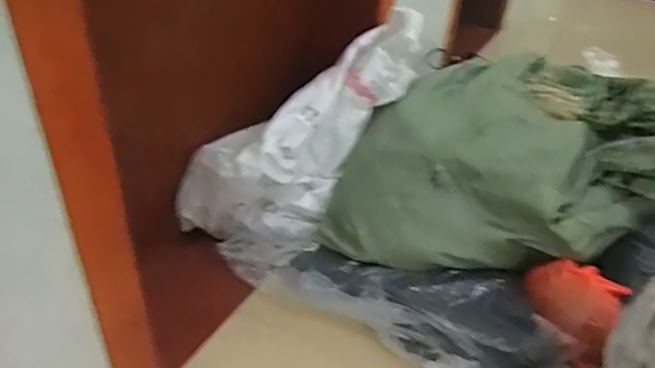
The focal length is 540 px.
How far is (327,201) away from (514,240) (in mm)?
410

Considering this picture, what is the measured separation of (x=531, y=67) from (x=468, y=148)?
17.05 inches

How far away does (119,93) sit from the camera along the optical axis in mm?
888

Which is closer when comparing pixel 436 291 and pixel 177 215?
pixel 436 291

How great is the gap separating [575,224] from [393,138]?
16.07 inches

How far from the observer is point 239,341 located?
1.03 metres

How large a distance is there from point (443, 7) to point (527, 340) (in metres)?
1.07

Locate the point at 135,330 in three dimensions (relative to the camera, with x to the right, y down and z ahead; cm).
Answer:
(-32.4, 24.7, 90.9)

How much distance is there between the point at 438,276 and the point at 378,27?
1.825ft

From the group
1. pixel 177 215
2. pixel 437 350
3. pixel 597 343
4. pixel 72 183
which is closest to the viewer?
pixel 72 183

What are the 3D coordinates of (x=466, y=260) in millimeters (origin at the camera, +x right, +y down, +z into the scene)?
(273, 152, 1078)

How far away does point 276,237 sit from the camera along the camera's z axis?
4.036 feet

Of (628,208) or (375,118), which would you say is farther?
(375,118)

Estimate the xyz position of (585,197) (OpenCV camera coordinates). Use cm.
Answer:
(55.0, 2.9, 116.8)

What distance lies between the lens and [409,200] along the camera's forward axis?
44.13 inches

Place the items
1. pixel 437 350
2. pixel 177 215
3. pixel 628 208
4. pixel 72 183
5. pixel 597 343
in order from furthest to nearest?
pixel 177 215 > pixel 628 208 > pixel 437 350 > pixel 597 343 > pixel 72 183

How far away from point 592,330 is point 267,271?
64.6 cm

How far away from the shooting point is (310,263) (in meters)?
1.14

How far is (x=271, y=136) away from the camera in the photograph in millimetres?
1092

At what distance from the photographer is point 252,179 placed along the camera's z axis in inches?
42.20

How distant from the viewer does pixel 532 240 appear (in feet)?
3.42

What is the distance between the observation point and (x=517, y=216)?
3.459ft

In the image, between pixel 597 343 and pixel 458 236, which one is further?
pixel 458 236
